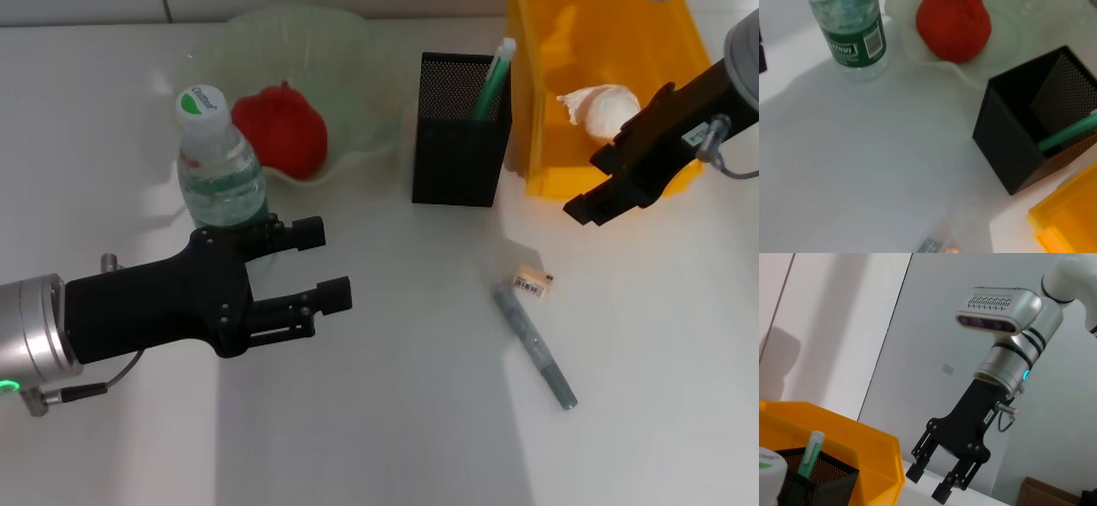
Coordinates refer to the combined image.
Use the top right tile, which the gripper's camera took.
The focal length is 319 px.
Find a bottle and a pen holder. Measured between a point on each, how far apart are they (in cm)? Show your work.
Bottle: at (854, 37), depth ≈ 29.8 cm
Pen holder: at (1023, 142), depth ≈ 23.4 cm
Offset in the image plane ≈ 16.8 cm
Depth offset = 29.8 - 23.4 = 6.4 cm
Total distance = √(offset in the image plane² + depth offset²) = √(16.8² + 6.4²) = 18.0 cm
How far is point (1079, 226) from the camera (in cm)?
28.5
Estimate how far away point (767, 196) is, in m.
0.304
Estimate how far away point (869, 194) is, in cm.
30.4
